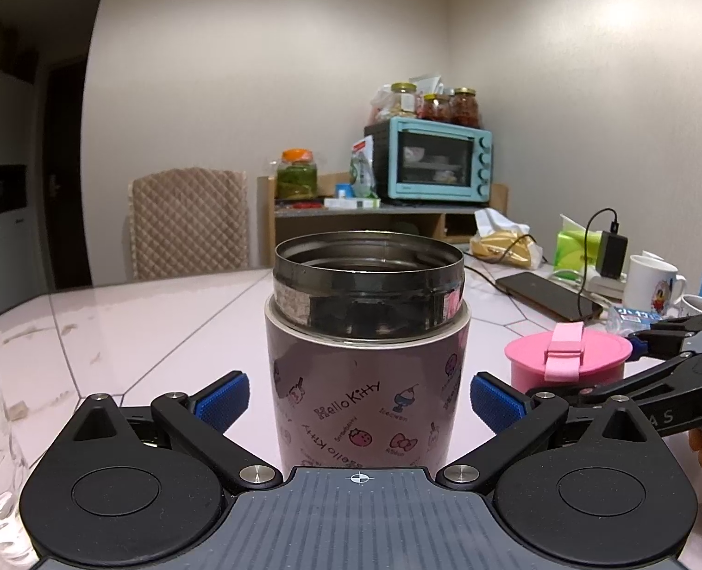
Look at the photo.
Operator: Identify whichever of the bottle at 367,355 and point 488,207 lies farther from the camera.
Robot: Point 488,207
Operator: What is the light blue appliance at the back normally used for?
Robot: It is normally used for baking, toasting or heating food.
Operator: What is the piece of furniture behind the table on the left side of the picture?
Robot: It is a chair with a beige quilted back.
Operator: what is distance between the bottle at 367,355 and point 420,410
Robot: Around 32 millimetres
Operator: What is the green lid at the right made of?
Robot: The lid there is pink, not green; it looks like plastic.
